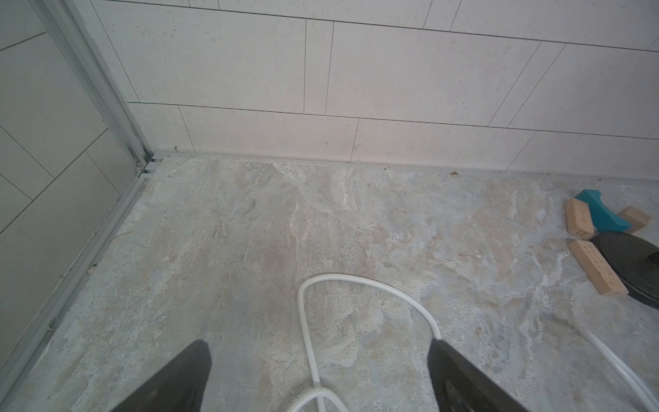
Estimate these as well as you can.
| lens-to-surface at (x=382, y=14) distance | 0.302 meters |
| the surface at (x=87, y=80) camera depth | 0.321 meters |
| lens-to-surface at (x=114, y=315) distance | 0.250 meters |
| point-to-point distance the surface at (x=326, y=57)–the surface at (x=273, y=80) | 0.086 meters |
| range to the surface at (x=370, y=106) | 0.384 meters |
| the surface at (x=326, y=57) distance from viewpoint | 0.335 meters |
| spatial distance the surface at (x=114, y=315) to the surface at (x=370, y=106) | 0.431 meters |
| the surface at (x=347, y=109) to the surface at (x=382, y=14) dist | 0.122 meters |
